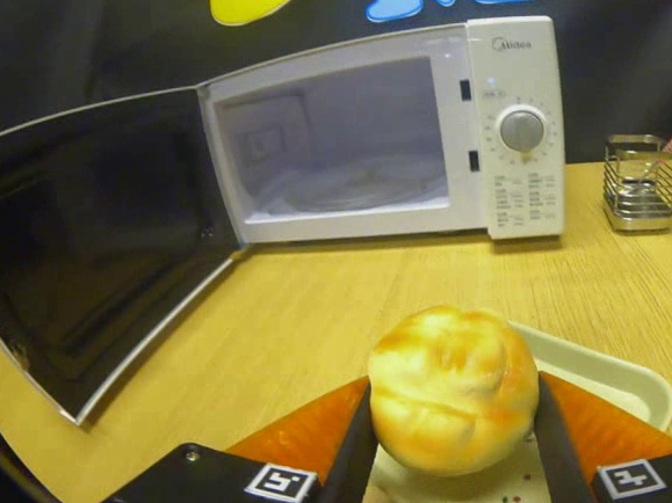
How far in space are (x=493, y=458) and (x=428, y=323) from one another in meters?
0.063

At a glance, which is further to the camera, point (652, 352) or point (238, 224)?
point (238, 224)

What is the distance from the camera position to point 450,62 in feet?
0.880

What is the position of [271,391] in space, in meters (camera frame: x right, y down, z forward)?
(-0.054, 0.115, 0.262)

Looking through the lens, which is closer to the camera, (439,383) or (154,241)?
(439,383)

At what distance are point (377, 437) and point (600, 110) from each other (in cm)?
64.3

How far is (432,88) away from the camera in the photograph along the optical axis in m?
0.319

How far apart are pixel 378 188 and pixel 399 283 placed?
14.0cm

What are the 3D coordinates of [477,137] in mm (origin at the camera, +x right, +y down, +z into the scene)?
(118, -115, 299)

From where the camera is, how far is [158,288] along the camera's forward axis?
37.0 centimetres

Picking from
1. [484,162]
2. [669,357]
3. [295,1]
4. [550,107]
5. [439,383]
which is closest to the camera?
[439,383]

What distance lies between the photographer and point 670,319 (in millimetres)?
183

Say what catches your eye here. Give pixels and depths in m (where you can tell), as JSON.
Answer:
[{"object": "bun", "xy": [453, 388], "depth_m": 0.113}, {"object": "open microwave", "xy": [388, 135]}]

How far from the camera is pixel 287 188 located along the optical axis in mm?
492

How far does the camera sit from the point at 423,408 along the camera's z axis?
4.42 inches

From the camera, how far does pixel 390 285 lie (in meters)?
0.338

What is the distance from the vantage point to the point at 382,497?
158 millimetres

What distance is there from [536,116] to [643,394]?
258 millimetres
